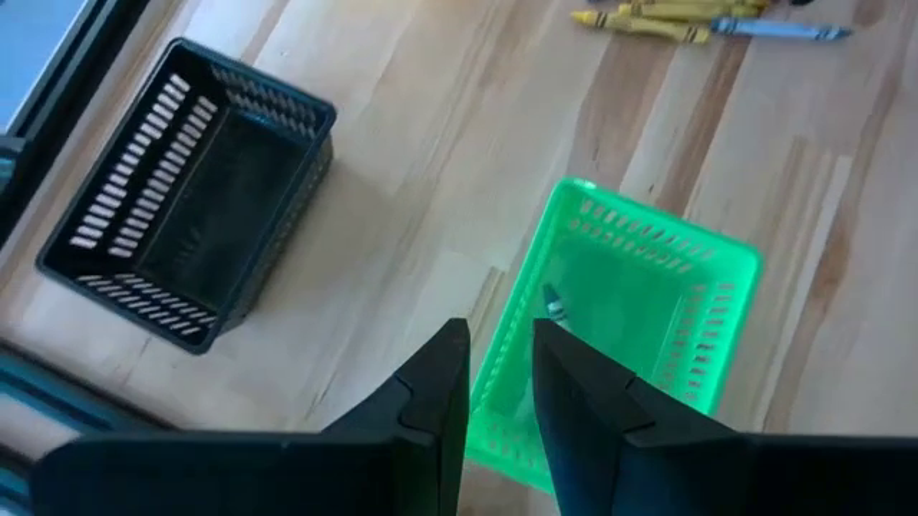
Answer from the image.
required lateral move for the black bin located at (164, 245): Left
fingers to the black bin located at (164, 245) forward along the approach axis: 19.2 cm
